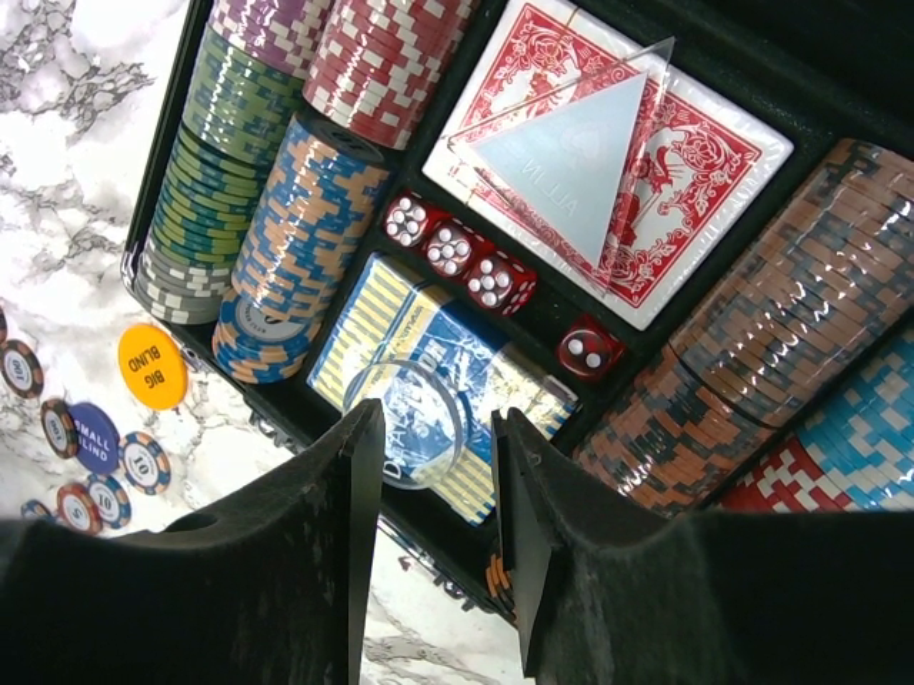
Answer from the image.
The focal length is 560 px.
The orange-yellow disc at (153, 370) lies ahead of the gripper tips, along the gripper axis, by 4.2 in.
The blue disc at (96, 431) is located 11.7 in from the end effector's fingertips.
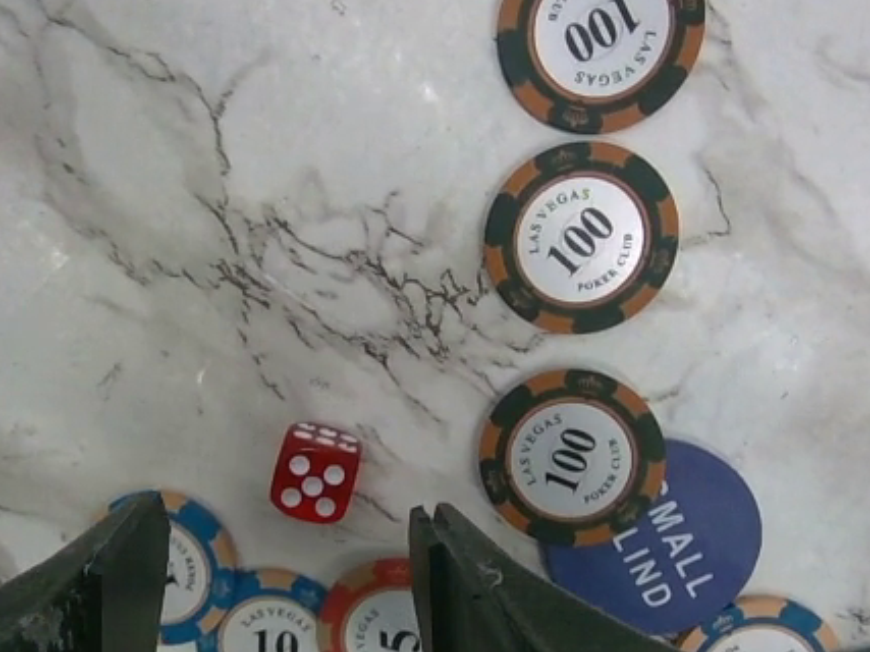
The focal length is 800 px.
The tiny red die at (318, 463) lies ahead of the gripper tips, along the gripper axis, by 0.9 in.
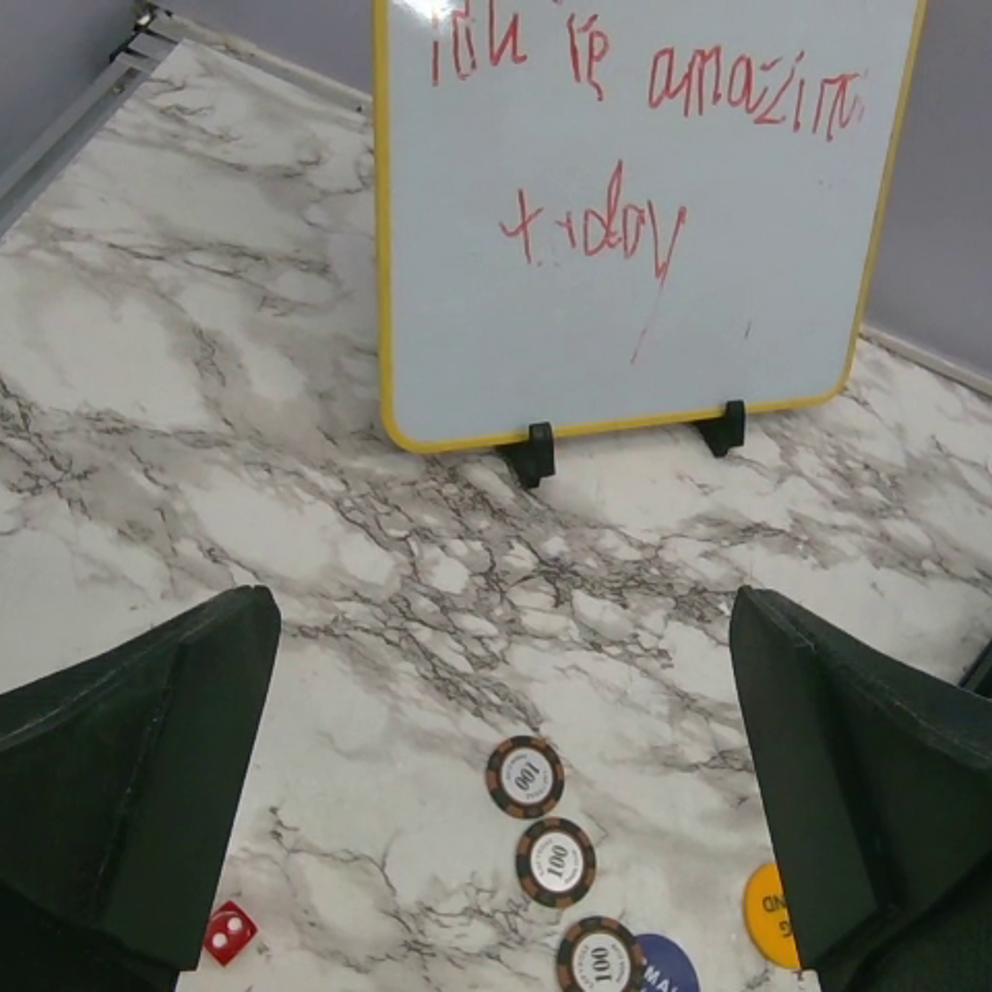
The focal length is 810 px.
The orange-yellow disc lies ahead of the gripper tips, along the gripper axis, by 1.0 in.
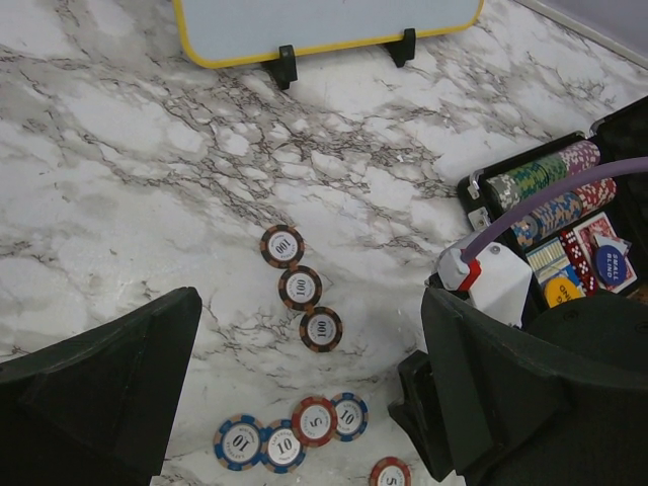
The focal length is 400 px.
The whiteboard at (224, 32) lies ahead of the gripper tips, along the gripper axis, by 10.8 in.
